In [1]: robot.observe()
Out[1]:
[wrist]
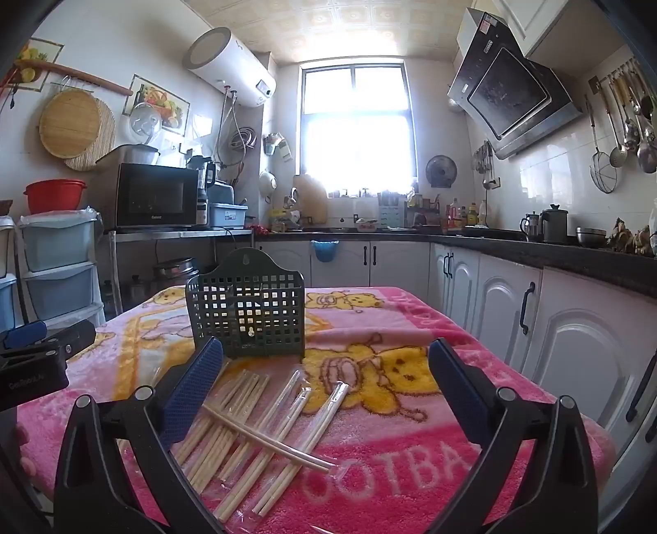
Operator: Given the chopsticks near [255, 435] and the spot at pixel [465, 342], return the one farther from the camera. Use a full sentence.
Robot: Depth comparison of the chopsticks near [255, 435] and the spot at pixel [465, 342]: the farther is the spot at pixel [465, 342].
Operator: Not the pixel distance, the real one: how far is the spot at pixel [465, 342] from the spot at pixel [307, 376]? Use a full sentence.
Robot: The Euclidean distance from the spot at pixel [465, 342] to the spot at pixel [307, 376] measures 27.4 centimetres.
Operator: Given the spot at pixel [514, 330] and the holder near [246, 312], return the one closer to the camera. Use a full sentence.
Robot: Out of the spot at pixel [514, 330] and the holder near [246, 312], closest to the camera is the holder near [246, 312].
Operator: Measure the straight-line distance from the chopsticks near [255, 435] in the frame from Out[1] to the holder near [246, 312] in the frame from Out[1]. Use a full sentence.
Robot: The 3D distance between the chopsticks near [255, 435] in the frame from Out[1] and the holder near [246, 312] in the frame from Out[1] comes to 19.2 centimetres.
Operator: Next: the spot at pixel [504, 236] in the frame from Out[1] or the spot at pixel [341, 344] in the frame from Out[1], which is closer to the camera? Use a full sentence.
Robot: Of the spot at pixel [504, 236] in the frame from Out[1] and the spot at pixel [341, 344] in the frame from Out[1], the one in front from the camera's view is the spot at pixel [341, 344] in the frame from Out[1].
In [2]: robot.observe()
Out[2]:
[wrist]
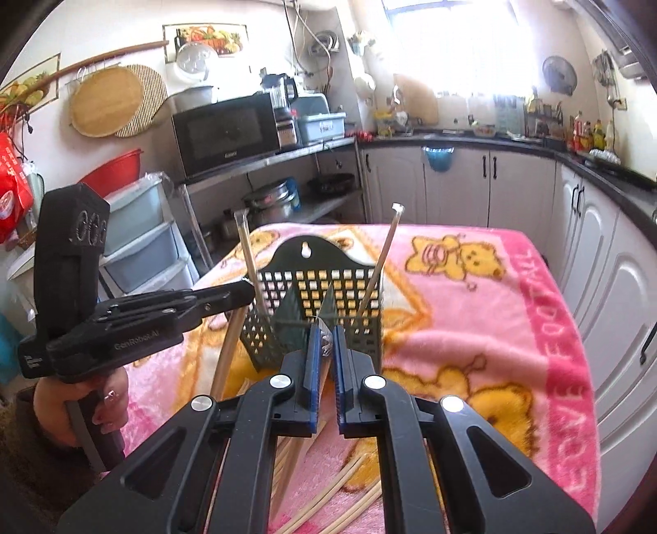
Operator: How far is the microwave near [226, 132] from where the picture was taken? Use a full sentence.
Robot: Relative to the camera, the microwave near [226, 132] sits at a depth of 78.0 centimetres.
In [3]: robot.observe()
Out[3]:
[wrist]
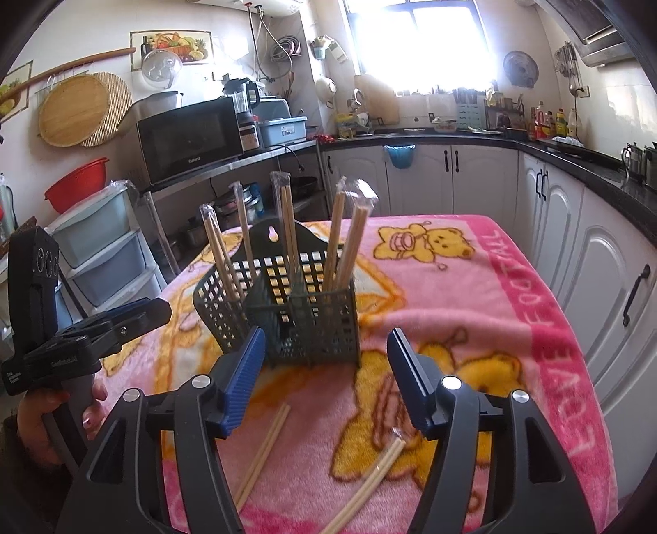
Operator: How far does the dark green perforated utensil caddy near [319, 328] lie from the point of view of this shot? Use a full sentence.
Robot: From where the picture was taken, the dark green perforated utensil caddy near [319, 328] is about 25.6 centimetres away.
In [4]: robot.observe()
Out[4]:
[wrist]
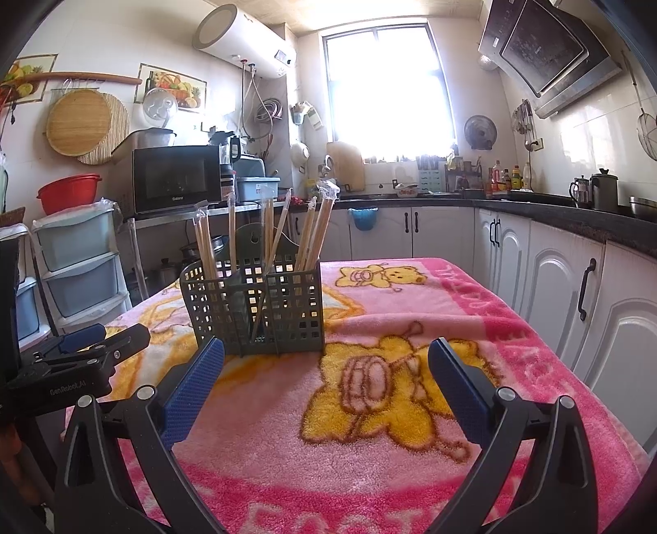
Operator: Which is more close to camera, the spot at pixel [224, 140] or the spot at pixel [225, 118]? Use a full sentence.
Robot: When the spot at pixel [224, 140] and the spot at pixel [225, 118] are compared by distance to the camera, the closer is the spot at pixel [224, 140].
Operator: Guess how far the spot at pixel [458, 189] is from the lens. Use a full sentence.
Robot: Measured from the camera, the spot at pixel [458, 189] is 162.8 centimetres away.
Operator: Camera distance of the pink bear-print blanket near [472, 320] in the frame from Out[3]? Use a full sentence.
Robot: The pink bear-print blanket near [472, 320] in the frame from Out[3] has a depth from the camera of 27.6 centimetres.
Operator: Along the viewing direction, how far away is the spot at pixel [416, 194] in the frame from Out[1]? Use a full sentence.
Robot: The spot at pixel [416, 194] in the frame from Out[1] appears at a camera distance of 198.5 centimetres.
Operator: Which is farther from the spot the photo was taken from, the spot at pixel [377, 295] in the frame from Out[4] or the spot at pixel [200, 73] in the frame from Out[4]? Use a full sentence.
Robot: Between the spot at pixel [200, 73] in the frame from Out[4] and the spot at pixel [377, 295] in the frame from Out[4], the one that lies farther from the camera is the spot at pixel [200, 73] in the frame from Out[4].
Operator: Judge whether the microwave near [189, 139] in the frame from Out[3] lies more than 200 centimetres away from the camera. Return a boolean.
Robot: false
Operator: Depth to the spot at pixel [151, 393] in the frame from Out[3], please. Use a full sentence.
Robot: In camera coordinates, the spot at pixel [151, 393] in the frame from Out[3] has a depth of 26.8 centimetres.
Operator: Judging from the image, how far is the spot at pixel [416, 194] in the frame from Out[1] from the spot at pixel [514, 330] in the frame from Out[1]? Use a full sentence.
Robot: A straight line from the spot at pixel [416, 194] in the frame from Out[1] to the spot at pixel [514, 330] in the frame from Out[1] would be 170.3 centimetres long.
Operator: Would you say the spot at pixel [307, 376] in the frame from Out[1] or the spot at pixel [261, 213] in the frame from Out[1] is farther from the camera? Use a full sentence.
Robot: Of the two, the spot at pixel [307, 376] in the frame from Out[1] and the spot at pixel [261, 213] in the frame from Out[1], the farther is the spot at pixel [261, 213] in the frame from Out[1].
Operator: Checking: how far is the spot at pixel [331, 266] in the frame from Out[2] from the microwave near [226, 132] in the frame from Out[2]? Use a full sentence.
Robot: Measured point to point, the spot at pixel [331, 266] in the frame from Out[2] and the microwave near [226, 132] in the frame from Out[2] are 79.5 centimetres apart.
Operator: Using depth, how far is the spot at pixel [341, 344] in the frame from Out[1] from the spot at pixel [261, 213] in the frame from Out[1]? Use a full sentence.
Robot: distance from the spot at pixel [341, 344] in the frame from Out[1] to the spot at pixel [261, 213] in the frame from Out[1] is roughly 191.4 centimetres
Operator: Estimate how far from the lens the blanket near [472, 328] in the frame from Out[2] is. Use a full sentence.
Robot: From the lens, the blanket near [472, 328] in the frame from Out[2] is about 30.9 centimetres away.
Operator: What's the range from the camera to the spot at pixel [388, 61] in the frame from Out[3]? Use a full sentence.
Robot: The distance from the camera to the spot at pixel [388, 61] in the frame from Out[3] is 148.1 centimetres.
